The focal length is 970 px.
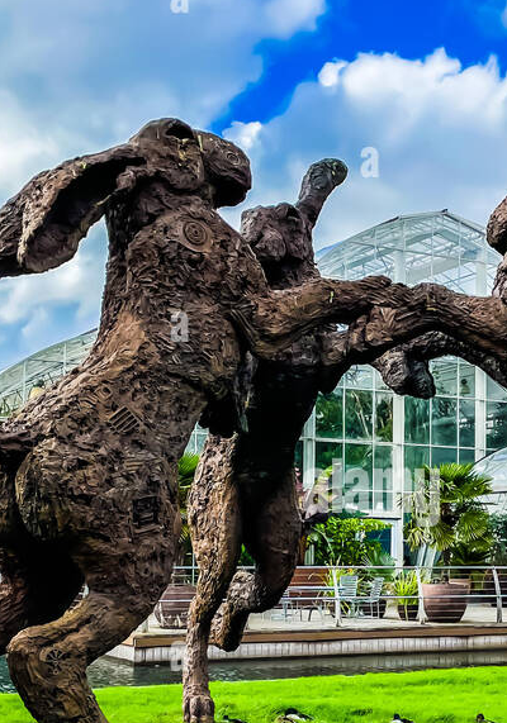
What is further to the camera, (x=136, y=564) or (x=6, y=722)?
(x=6, y=722)

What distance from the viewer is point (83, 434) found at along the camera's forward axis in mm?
3687

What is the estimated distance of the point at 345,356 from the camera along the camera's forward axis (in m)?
4.57

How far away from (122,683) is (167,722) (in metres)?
4.41

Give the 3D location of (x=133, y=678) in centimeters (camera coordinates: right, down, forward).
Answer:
(-135, 351, 1057)

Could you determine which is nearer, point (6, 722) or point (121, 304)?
point (121, 304)

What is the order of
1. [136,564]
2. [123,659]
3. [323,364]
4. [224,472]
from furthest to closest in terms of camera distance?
[123,659] → [224,472] → [323,364] → [136,564]

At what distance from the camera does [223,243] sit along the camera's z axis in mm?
4249

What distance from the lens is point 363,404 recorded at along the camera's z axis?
24.3 m

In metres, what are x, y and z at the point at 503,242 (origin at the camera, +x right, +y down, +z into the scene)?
(1.30, -0.61, 5.08)

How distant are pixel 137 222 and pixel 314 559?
655 inches

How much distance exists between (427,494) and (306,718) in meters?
13.2

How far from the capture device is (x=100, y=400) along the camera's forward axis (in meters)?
3.77

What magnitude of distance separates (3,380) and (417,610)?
13.0 meters

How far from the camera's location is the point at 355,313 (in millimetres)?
4486

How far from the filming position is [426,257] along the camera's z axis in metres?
24.9

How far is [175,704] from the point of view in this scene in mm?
7093

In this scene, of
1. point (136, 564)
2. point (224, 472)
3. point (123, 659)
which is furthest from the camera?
point (123, 659)

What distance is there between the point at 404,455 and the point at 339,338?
66.2ft

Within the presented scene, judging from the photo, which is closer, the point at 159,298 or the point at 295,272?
the point at 159,298

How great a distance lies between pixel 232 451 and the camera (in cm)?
547

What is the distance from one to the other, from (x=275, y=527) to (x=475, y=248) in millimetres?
20708

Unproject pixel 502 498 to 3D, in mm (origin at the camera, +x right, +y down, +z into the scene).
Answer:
(5940, 3205, 22490)
